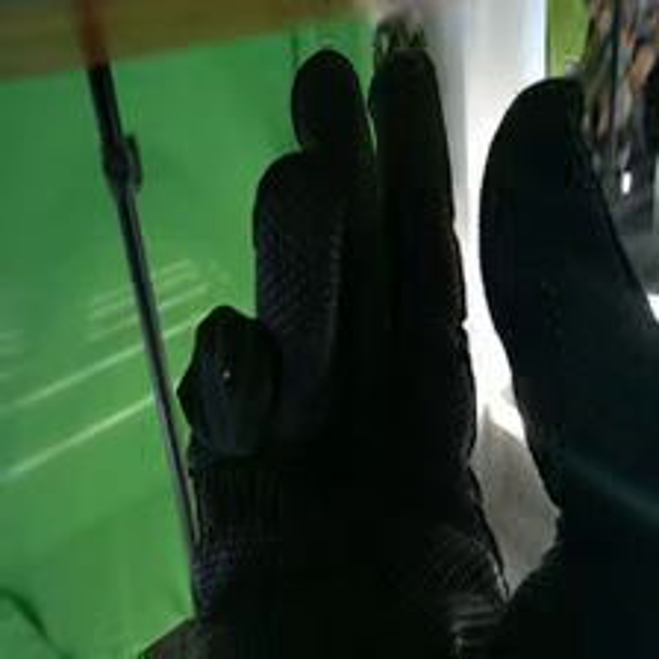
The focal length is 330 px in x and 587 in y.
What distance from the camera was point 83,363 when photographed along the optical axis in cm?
105.3

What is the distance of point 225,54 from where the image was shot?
1.117 metres

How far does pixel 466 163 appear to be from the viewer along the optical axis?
2074 mm

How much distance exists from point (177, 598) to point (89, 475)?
41.2 centimetres

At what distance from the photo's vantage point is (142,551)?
119.3cm

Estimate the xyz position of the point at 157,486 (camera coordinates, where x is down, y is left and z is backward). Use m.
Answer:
(0.325, 0.632, -1.191)

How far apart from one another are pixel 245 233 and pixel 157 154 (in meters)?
0.313

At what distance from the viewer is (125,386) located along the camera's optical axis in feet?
3.645

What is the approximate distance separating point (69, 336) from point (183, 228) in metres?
0.393

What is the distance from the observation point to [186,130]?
1.072 metres

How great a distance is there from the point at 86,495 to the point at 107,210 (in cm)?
53.8

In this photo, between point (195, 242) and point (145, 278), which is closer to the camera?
point (145, 278)

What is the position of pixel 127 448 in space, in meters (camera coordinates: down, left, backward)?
(0.236, 0.704, -1.135)

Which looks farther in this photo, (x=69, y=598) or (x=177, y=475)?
(x=69, y=598)

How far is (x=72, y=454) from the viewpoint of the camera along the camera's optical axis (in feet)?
3.500

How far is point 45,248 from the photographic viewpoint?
38.52 inches

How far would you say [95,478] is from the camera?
3.621ft

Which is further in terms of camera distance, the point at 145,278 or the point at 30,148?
the point at 30,148

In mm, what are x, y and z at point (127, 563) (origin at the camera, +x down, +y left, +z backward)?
(475, 730, -1175)

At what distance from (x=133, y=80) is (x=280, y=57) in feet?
1.616

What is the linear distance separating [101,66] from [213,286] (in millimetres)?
867
